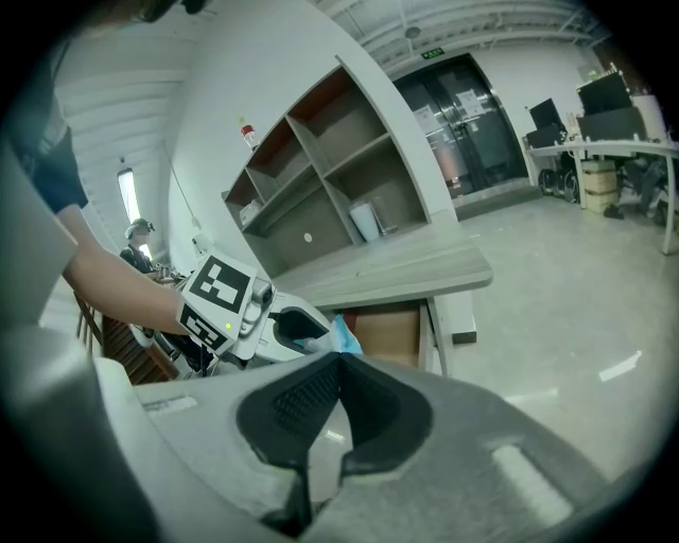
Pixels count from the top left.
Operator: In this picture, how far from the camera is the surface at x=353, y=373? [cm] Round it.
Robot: 9cm
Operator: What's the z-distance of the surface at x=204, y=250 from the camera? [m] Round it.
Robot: 1.25m
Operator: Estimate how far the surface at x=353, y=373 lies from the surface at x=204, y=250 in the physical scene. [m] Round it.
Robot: 1.78m
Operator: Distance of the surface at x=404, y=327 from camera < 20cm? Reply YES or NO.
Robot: NO
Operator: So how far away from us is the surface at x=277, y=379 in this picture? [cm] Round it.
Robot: 6cm
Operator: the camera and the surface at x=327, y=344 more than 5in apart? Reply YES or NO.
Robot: YES
